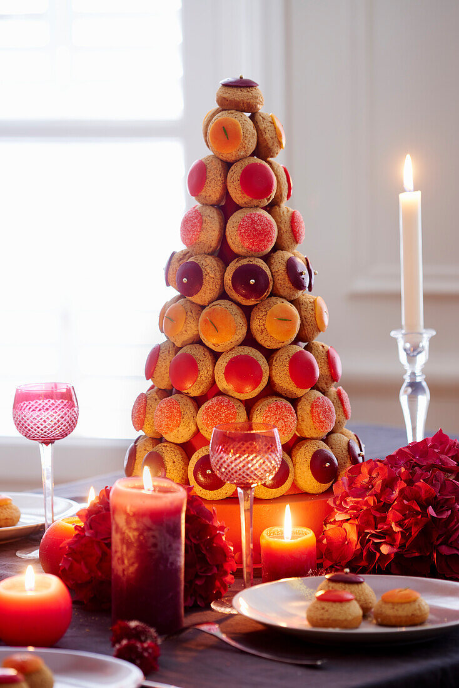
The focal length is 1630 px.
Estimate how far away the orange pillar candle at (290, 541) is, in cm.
166.2
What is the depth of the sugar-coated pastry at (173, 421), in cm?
178.1
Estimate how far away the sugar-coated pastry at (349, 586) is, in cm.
152.1
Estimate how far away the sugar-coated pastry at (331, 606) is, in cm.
148.1
